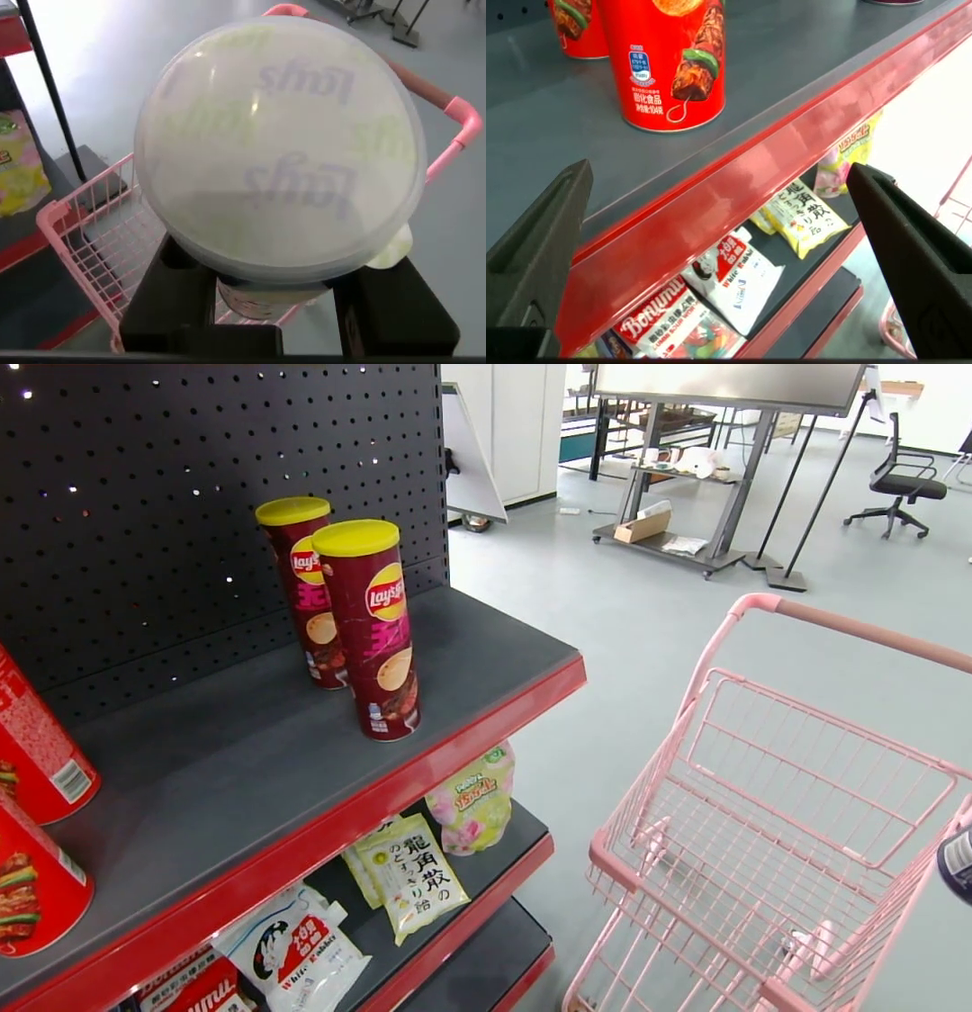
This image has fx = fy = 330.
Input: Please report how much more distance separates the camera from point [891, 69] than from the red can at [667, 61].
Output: 0.126 m
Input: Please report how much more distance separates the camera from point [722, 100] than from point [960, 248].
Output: 0.114 m
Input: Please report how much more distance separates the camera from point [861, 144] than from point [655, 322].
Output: 0.222 m
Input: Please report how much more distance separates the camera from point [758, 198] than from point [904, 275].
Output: 0.104 m
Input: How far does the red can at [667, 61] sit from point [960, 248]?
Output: 0.140 m
